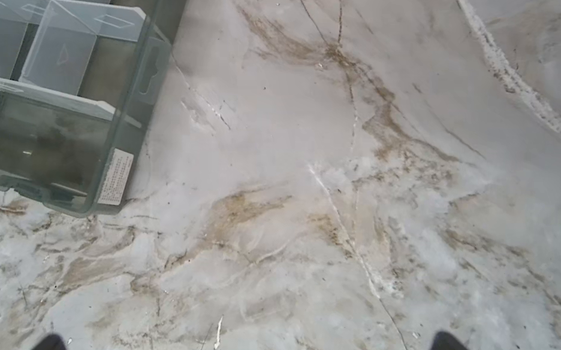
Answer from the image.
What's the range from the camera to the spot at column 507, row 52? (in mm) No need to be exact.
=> Depth: 266 millimeters.
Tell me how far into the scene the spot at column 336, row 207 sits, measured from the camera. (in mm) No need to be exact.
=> Looks like 271 millimeters.
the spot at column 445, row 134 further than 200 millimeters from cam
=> Yep
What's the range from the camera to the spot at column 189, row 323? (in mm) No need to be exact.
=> 276 millimeters.
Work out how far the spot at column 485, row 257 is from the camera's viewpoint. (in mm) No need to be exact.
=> Maybe 252 millimeters.
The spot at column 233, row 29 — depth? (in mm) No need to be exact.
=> It's about 302 millimeters away.
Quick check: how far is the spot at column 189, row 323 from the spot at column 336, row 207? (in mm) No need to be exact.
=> Close to 121 millimeters.
